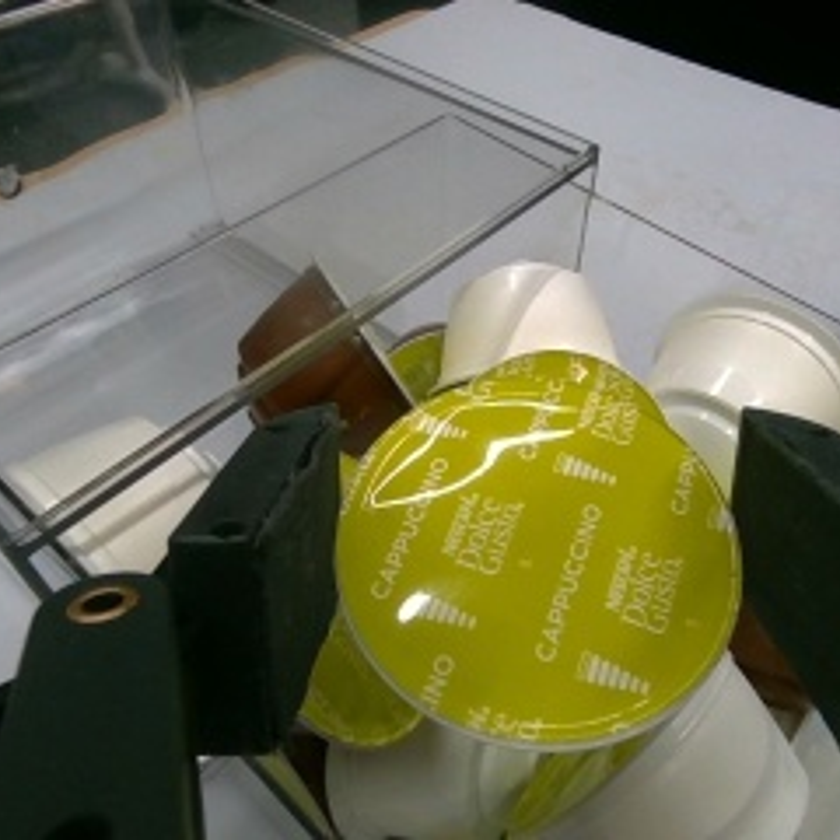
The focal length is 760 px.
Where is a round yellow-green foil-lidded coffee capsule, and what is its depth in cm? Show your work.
Pixel: (540, 558)
Opposite edges: (389, 678), (685, 449)
Size in pixels = √((685 − 389)² + (678 − 449)²) = 374 px
Actual size ≈ 4.7 cm
Depth = focal length × actual size ÷ size in pixels = 760 × 4.7 ÷ 374 = 9.6 cm
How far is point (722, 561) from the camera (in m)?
0.094
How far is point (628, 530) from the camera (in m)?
0.094
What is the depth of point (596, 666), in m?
0.090
